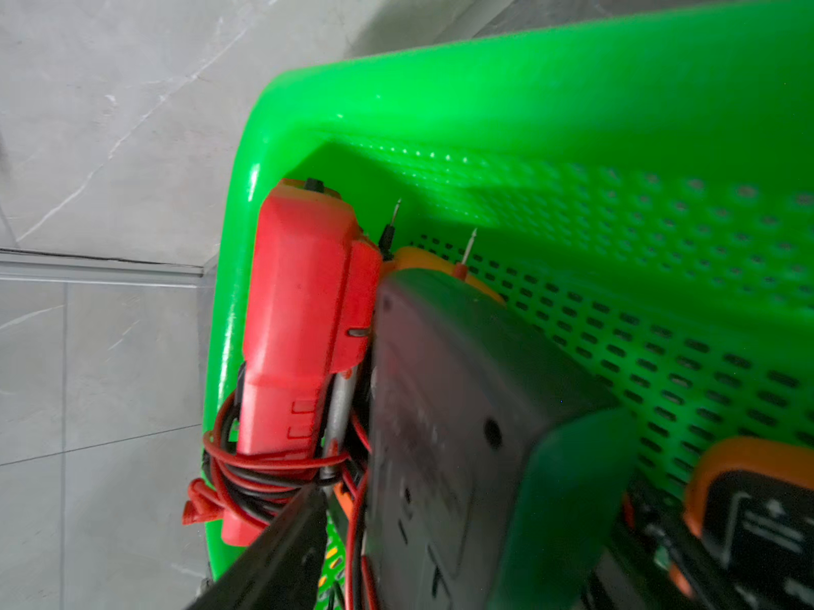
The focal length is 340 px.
**Question:** Does the direction the gripper faces take it within 4 cm of the red meter @ 318,261? Return a boolean.
**Answer:** false

**Question:** What is the forward (approach-axis) distance from the jaw tips to the red meter @ 318,261 in cm? Digits only.
**Answer:** 6.6

